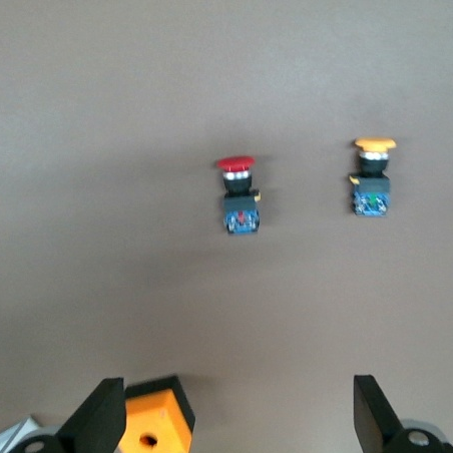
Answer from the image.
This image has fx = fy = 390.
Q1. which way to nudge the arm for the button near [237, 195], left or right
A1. It's left for the button near [237, 195].

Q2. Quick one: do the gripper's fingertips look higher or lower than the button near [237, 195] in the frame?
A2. The gripper's fingertips are lower in the frame.

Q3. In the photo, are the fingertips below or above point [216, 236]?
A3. The fingertips appear below point [216, 236] in the photo.

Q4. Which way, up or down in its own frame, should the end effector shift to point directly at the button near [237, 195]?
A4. Move up.

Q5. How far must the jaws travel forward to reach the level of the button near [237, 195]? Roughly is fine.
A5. Estimated 10 inches.

